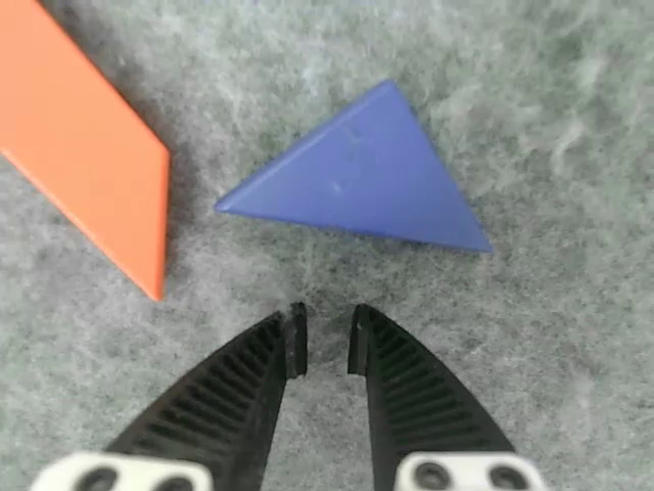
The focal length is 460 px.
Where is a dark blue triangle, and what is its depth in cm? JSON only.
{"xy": [358, 178], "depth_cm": 10.1}
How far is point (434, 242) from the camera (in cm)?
10.7
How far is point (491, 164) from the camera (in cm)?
11.5
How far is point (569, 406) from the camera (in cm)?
13.7
